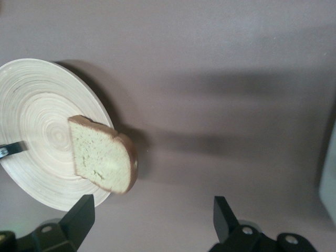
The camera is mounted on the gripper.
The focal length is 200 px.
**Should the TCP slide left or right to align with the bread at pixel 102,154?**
The answer is left.

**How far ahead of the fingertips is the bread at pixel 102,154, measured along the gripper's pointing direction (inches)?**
Approximately 6.4 inches.

